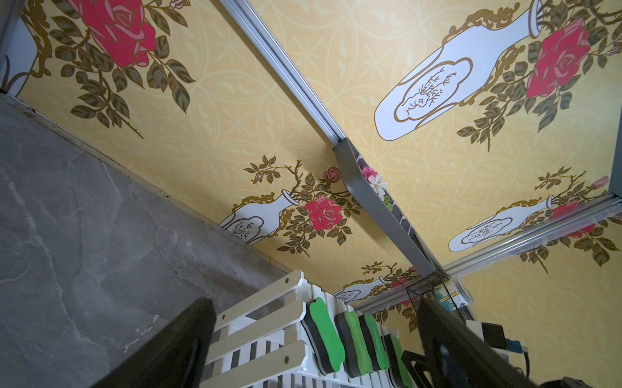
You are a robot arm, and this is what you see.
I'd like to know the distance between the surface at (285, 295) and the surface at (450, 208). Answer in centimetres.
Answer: 59.6 cm.
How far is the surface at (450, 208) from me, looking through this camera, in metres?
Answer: 0.659 m.
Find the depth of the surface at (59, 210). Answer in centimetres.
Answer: 35.0 cm.
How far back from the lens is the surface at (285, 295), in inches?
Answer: 11.1 in.
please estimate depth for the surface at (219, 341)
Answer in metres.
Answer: 0.310 m.
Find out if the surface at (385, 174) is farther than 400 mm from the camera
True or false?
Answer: True.
